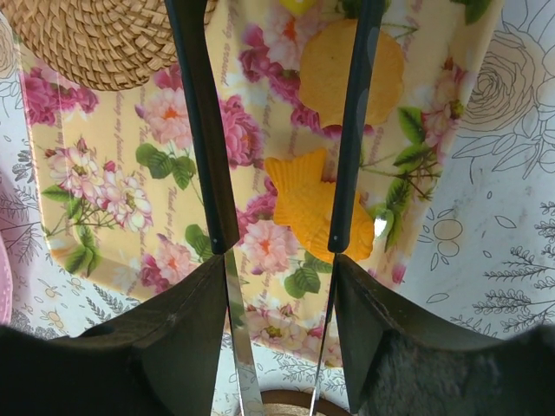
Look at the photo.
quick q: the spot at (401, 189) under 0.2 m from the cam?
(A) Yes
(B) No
A
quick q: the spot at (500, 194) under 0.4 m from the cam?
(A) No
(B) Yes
B
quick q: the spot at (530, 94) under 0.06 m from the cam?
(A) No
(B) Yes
A
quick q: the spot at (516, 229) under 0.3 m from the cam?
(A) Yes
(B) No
A
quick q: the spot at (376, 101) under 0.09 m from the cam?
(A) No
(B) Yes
A
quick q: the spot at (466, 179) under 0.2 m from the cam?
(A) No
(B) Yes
B
